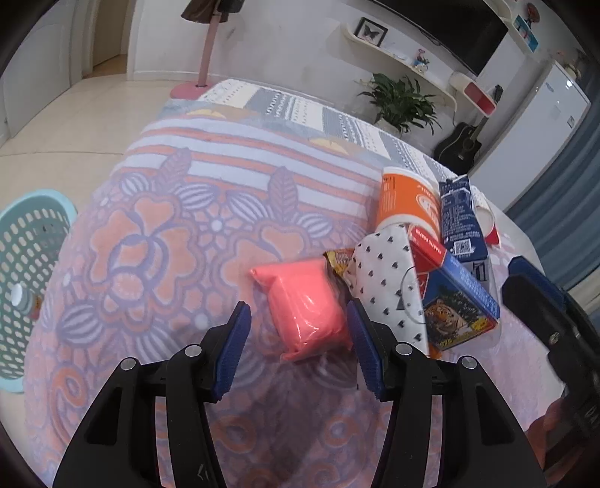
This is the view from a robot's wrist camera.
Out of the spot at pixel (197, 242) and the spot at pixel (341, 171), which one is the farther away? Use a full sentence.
Between the spot at pixel (197, 242) and the spot at pixel (341, 171), the one lying at greater depth is the spot at pixel (341, 171).

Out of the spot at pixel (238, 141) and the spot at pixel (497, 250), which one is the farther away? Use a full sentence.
Between the spot at pixel (238, 141) and the spot at pixel (497, 250), the one lying at greater depth is the spot at pixel (497, 250).

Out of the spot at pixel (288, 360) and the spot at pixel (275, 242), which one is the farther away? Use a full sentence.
Between the spot at pixel (288, 360) and the spot at pixel (275, 242), the one lying at greater depth is the spot at pixel (275, 242).

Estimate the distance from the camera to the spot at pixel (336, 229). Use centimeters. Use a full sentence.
Seen from the camera, the spot at pixel (336, 229) lies at a depth of 19.2 centimetres.

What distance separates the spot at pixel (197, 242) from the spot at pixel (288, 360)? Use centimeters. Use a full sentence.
The real-world distance between the spot at pixel (197, 242) and the spot at pixel (288, 360) is approximately 9.3 centimetres.

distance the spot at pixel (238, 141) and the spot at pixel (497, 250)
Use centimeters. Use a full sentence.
Measured point to point, the spot at pixel (238, 141) and the spot at pixel (497, 250) are 47.1 centimetres apart.

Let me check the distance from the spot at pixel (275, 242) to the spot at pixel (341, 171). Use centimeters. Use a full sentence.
Taking depth into account, the spot at pixel (275, 242) and the spot at pixel (341, 171) are 13.2 centimetres apart.

